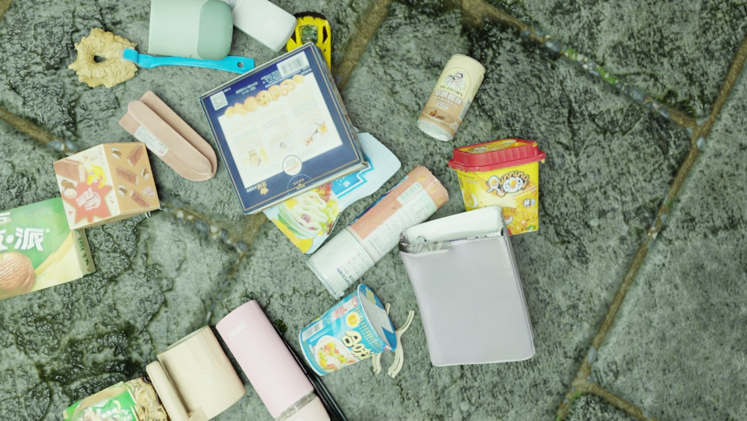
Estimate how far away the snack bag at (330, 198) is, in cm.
86.9
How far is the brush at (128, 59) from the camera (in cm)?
86.2
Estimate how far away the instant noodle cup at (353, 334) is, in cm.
83.4
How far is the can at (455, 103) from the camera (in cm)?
88.6
